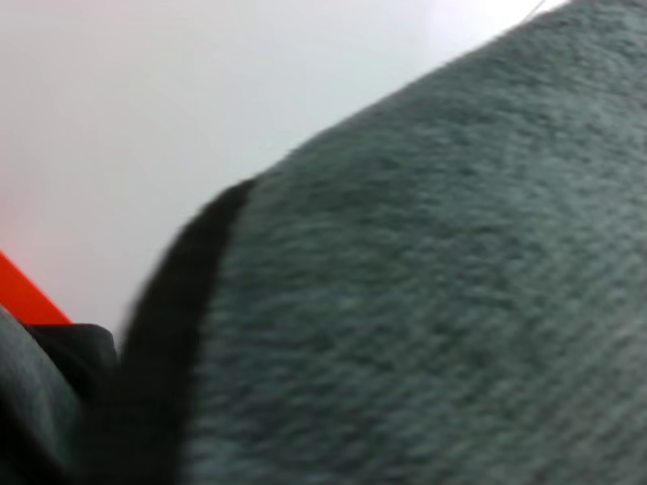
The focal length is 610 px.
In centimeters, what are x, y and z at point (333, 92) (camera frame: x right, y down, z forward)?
(1.4, -13.1, 52.3)

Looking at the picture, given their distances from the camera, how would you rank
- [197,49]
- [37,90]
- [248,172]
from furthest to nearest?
[248,172], [197,49], [37,90]

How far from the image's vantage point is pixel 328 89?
0.518 m

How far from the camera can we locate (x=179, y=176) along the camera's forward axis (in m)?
0.446

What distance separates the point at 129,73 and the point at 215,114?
0.076m

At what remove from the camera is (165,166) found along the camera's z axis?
0.433 m

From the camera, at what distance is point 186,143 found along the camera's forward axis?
438 millimetres

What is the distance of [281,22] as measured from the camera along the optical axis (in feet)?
1.481

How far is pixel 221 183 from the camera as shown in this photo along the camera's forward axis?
0.478m

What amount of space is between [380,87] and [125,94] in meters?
0.257

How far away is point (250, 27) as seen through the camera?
0.434 meters

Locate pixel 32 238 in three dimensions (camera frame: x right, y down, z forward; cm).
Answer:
(-17.6, -0.4, 38.6)

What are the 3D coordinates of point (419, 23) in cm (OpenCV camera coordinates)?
(9.3, -20.4, 56.7)

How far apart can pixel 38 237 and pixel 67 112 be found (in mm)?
81

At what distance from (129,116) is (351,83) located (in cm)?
21.2

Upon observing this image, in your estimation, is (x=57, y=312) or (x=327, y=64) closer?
(x=57, y=312)

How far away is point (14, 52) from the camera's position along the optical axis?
0.332 m

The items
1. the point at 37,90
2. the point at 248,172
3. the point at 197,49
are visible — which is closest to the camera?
the point at 37,90

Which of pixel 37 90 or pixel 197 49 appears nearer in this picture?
pixel 37 90

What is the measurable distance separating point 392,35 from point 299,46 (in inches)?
4.46

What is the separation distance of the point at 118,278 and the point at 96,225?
1.92 inches

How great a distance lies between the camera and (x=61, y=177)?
381mm
